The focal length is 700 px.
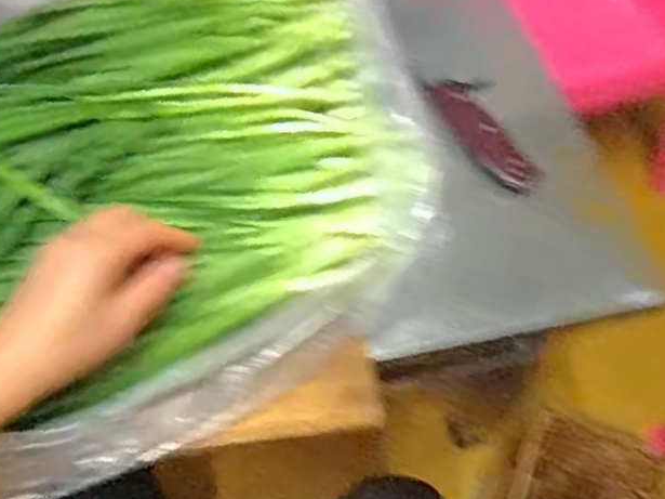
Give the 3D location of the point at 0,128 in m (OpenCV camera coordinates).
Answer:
(-0.231, -0.084, 0.458)

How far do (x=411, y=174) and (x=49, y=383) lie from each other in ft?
0.849

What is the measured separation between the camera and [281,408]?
0.489 m

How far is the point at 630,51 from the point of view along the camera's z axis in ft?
3.381

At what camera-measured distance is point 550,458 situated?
705 mm

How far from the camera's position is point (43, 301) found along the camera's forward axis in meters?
0.360

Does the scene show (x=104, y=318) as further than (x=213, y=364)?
No

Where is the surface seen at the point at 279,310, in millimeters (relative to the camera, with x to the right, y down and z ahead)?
(-37, 39, 451)

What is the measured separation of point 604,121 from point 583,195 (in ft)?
0.376

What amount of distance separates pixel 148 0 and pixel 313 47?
131mm

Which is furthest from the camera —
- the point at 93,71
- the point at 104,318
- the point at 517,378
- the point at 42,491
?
the point at 517,378

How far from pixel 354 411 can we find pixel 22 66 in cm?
34.9

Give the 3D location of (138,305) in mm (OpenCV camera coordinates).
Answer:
(-111, 32, 385)

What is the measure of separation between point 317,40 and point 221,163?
0.123m

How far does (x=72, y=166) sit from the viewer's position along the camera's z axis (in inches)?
17.83

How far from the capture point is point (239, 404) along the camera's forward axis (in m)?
0.462

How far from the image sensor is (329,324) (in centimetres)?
46.4

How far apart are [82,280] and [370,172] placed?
202mm

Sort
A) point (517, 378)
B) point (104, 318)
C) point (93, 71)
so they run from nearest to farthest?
point (104, 318) < point (93, 71) < point (517, 378)

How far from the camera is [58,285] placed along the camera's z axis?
362mm

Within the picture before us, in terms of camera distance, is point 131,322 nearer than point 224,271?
Yes

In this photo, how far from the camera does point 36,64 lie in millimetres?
502
